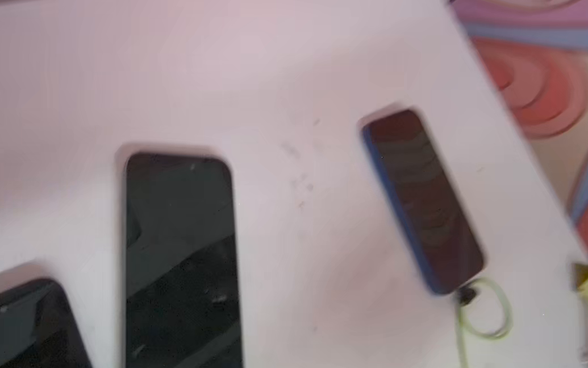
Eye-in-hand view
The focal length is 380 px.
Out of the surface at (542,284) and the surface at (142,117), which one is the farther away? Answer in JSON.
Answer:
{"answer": "surface at (542,284)"}
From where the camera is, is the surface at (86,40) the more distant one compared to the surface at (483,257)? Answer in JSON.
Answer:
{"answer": false}
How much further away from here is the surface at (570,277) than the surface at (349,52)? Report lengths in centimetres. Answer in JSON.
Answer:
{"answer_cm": 8.2}
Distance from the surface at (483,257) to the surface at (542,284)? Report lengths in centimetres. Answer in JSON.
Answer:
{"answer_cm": 9.7}
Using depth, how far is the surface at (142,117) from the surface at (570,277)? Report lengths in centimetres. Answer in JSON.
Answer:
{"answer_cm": 45.4}
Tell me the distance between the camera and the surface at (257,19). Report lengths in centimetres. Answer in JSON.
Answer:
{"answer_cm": 32.0}
